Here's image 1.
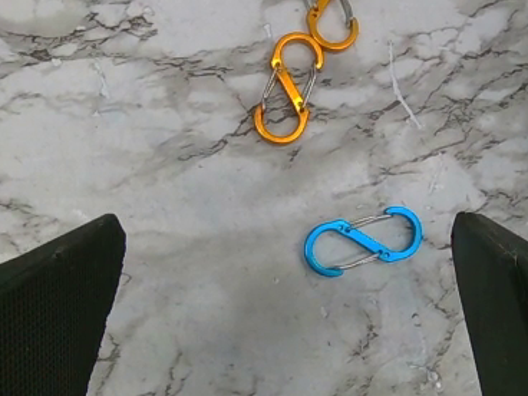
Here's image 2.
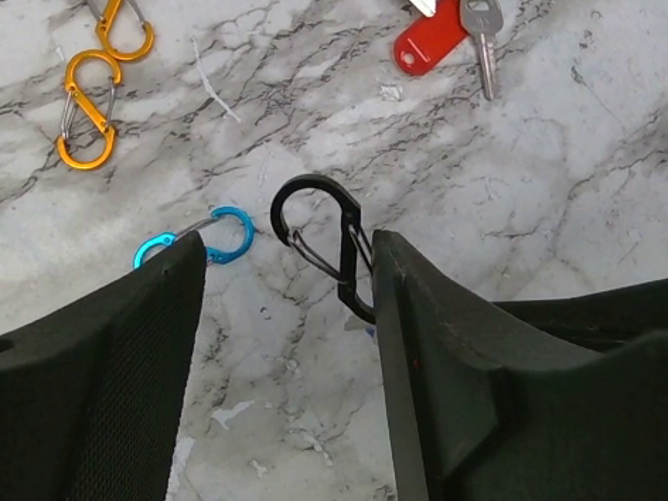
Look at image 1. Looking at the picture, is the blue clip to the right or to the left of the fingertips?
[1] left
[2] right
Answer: [2] right
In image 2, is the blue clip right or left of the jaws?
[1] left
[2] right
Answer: [1] left
